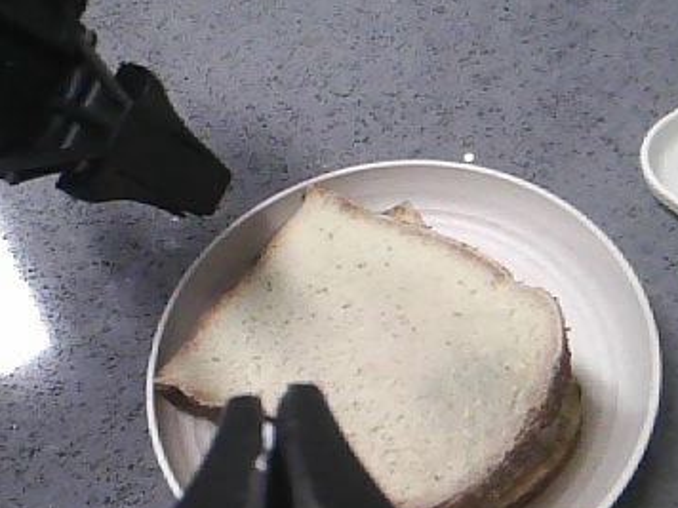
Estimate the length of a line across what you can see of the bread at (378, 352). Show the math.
True size ≈ 14.1 cm
Endpoints: (240, 278), (569, 454)
Size in pixels = √((569 − 240)² + (454 − 278)²) = 373 px
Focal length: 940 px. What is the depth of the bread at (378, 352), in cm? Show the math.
Distance from the camera = focal length × true size / size in pixels = 940 × 14.1 / 373 = 35.5 cm
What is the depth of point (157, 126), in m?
0.35
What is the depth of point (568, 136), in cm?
45.5
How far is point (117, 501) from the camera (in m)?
0.38
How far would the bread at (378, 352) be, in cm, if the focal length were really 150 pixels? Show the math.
Distance from the camera = focal length × true size / size in pixels = 150 × 14.1 / 373 = 5.7 cm
